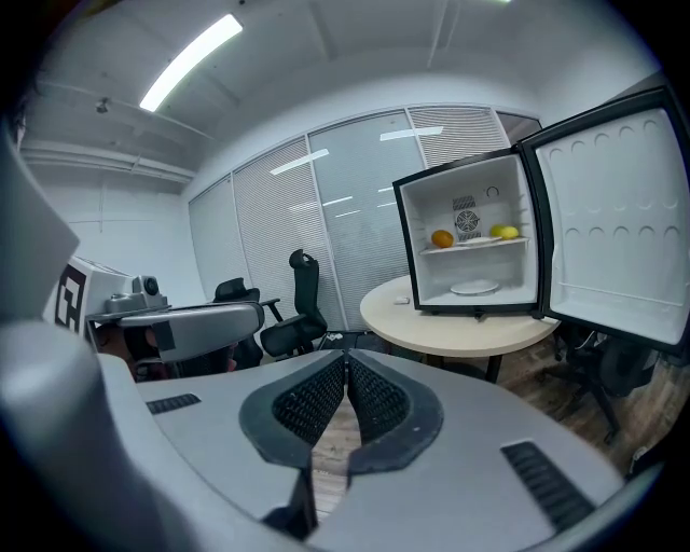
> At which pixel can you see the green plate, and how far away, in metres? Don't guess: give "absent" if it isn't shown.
absent
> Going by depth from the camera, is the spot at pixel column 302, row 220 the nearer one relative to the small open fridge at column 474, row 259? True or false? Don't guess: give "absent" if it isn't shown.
False.
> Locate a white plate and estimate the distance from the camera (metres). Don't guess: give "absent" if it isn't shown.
column 474, row 288, 0.48 meters
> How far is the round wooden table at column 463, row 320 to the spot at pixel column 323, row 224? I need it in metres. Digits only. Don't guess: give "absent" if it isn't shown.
1.41
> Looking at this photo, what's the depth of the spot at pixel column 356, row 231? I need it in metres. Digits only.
1.51
